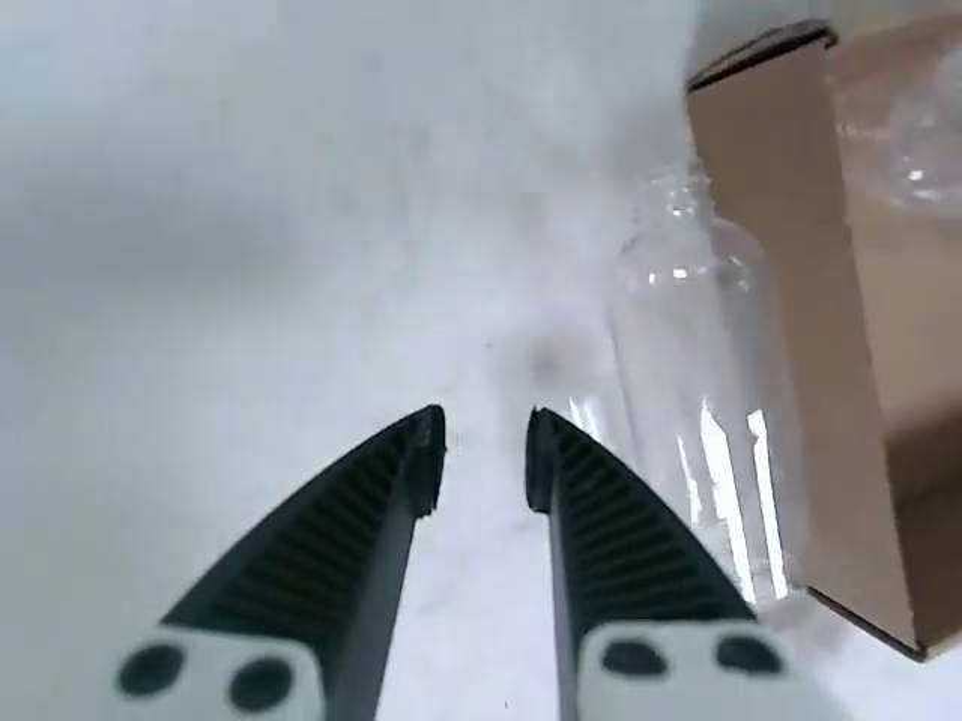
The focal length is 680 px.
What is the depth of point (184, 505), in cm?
17.0
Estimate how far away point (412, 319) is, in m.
0.179
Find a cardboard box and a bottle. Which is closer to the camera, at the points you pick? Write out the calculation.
Cardboard box: at (887, 368), depth ≈ 22.7 cm
Bottle: at (693, 316), depth ≈ 20.5 cm
Compare the depths: 20.5 < 22.7
Answer: bottle
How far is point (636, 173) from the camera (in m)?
0.196
